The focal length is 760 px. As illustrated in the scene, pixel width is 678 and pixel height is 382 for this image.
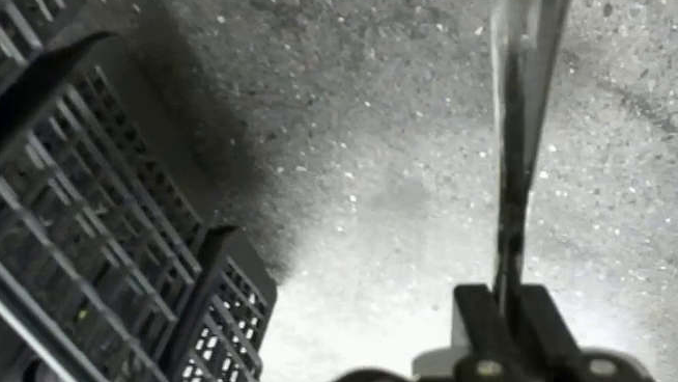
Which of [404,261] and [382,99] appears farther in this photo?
[404,261]

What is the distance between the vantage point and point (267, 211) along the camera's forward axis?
352 mm

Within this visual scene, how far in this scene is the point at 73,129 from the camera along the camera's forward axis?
0.26 m

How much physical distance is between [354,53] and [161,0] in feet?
0.24

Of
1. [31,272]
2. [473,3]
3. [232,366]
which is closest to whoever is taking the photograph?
[31,272]

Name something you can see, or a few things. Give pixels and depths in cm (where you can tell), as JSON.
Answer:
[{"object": "fork", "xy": [524, 54]}, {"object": "basket", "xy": [101, 54], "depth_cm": 29.0}]

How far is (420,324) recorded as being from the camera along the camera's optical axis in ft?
1.25

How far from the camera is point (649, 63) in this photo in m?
0.27

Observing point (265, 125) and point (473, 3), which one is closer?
point (473, 3)

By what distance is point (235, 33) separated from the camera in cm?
29.5

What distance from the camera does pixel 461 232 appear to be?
337 millimetres

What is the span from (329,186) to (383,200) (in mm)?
24

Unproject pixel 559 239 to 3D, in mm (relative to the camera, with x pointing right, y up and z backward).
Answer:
(96, -21, -328)

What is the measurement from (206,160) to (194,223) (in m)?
0.03

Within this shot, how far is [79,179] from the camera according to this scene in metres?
0.26

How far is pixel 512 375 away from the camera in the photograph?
12.4 cm

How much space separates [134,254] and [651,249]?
0.21m

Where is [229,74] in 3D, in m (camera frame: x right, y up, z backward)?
(-0.043, 0.046, -0.307)
